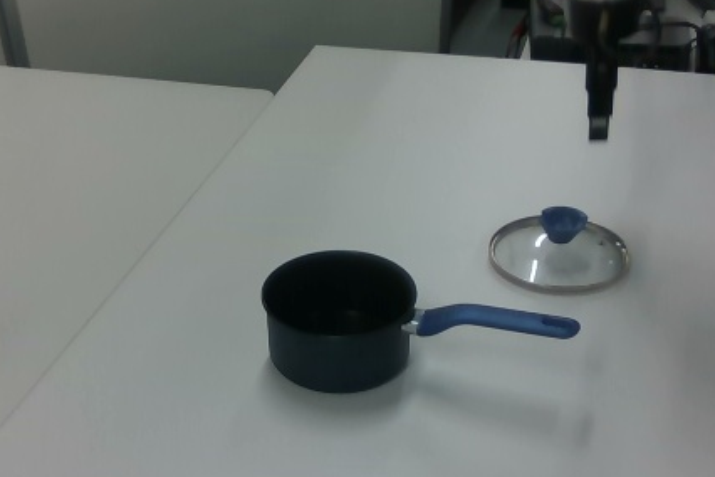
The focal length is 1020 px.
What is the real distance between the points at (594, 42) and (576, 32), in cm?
2.5
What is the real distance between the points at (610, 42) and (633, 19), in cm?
3.4
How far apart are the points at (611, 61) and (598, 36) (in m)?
0.034
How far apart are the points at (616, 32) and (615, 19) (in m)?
0.017
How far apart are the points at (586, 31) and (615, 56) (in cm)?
5.3
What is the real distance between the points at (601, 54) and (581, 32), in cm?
3.3
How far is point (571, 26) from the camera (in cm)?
115.6
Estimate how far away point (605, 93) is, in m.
1.140
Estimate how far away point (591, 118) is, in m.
1.188
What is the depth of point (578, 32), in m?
1.148
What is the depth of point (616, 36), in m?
1.131
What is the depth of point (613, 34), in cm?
112.8
